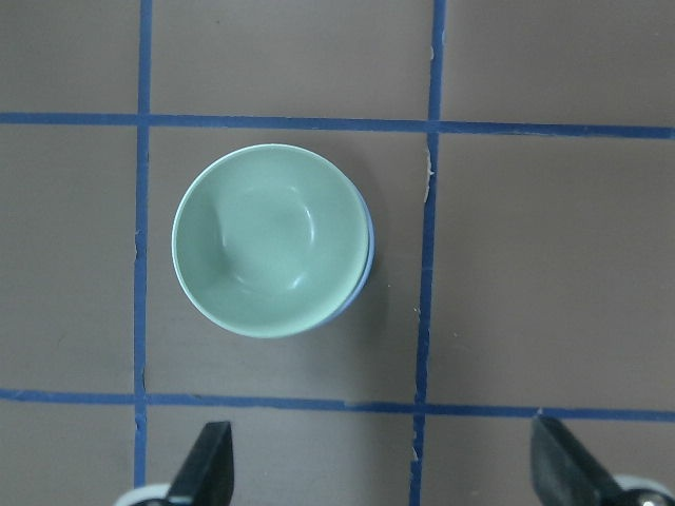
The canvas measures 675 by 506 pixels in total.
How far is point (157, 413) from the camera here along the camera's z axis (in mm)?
492

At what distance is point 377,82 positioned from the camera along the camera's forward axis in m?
0.462

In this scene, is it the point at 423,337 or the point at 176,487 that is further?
the point at 423,337

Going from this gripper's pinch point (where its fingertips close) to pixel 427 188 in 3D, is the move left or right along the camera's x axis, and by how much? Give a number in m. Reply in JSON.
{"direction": "right", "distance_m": 0.070}

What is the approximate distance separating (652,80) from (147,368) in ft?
1.836

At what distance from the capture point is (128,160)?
1.563ft

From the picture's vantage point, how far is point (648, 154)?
45.8cm

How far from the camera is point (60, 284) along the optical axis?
486mm

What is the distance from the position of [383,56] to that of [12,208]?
1.293 feet

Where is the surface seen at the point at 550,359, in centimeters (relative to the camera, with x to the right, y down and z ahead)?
(20.1, 10.5, 47.2)

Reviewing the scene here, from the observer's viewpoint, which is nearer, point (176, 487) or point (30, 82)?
point (176, 487)

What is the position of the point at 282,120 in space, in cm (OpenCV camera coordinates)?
(-5.7, -12.6, 46.6)

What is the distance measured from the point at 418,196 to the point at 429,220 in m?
0.026

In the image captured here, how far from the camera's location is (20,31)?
473mm

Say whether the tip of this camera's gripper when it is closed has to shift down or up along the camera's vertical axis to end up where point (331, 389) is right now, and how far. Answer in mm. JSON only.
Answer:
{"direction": "down", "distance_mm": 78}

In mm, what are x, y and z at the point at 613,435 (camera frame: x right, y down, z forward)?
(266, 180, 476)

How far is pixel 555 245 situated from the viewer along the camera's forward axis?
46.5cm

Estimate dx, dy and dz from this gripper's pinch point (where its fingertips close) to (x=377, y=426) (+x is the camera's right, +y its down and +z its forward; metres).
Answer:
(0.023, 0.114, 0.322)

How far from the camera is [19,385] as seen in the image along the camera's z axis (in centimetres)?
49.4

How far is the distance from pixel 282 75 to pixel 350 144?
9.2 centimetres

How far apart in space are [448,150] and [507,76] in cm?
8.7

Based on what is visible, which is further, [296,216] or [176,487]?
[296,216]

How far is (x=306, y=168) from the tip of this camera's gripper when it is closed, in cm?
28.8

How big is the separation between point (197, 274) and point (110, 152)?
0.545ft

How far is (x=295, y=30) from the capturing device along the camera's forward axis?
18.12 inches
